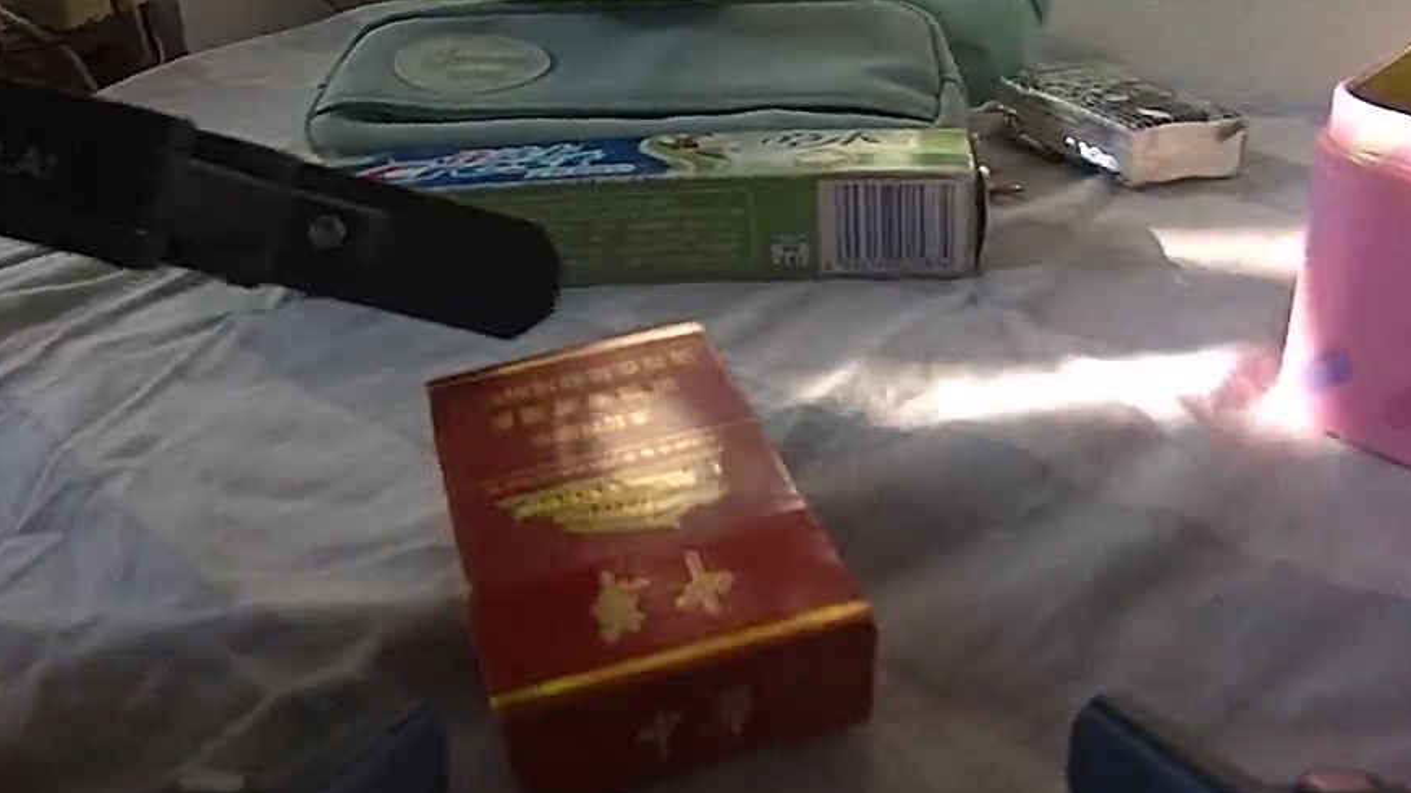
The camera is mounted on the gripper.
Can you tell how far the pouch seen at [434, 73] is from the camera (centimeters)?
~40.5 cm
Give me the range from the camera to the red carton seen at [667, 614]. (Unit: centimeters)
~17.3 cm
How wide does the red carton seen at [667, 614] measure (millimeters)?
~54 mm
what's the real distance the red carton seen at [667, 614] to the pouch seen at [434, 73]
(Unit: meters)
~0.299 m
